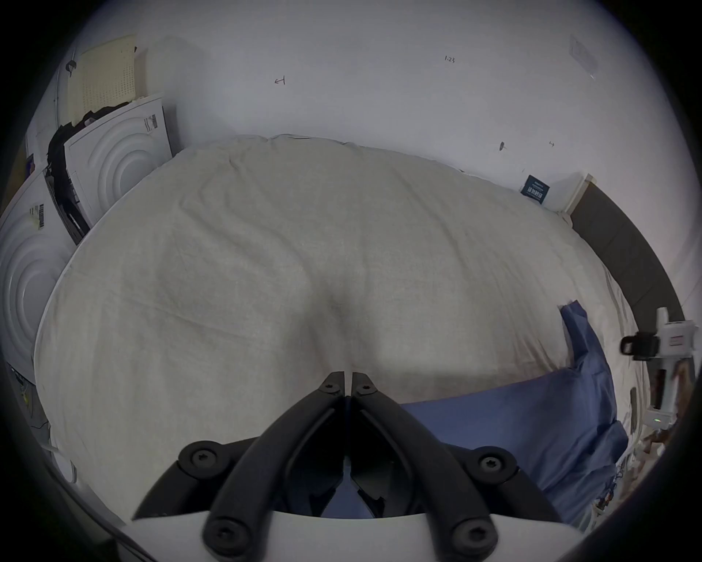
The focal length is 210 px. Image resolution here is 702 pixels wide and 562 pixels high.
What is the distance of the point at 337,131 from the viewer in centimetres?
71.8

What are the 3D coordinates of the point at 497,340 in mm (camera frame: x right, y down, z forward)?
(200, 80, 233)

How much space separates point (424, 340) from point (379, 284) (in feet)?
0.294

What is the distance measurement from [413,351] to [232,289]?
0.741ft

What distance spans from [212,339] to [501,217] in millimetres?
697

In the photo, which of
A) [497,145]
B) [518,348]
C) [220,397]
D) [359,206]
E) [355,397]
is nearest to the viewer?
[355,397]

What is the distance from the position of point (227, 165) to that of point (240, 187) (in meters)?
0.180

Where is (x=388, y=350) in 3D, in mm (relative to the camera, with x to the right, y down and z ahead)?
(39, 73, 212)

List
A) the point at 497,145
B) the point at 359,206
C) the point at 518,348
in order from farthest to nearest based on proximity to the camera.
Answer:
the point at 497,145 > the point at 359,206 > the point at 518,348

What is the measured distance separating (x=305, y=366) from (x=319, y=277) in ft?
0.365

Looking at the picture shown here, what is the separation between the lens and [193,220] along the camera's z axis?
29.8 centimetres

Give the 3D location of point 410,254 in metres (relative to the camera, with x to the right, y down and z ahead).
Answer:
(0.090, -0.042, 0.309)

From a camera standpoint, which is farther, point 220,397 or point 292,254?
point 292,254

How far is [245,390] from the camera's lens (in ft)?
0.547

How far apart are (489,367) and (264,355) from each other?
0.863 ft

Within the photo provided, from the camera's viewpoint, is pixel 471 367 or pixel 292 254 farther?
pixel 292 254

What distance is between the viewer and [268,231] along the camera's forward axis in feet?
0.975

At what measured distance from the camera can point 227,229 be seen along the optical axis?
290 millimetres

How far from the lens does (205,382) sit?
0.162 metres

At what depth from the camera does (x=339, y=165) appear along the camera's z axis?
50.9cm

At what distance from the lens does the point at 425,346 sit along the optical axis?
0.719ft

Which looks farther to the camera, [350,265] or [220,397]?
[350,265]

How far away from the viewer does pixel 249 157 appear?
504 mm
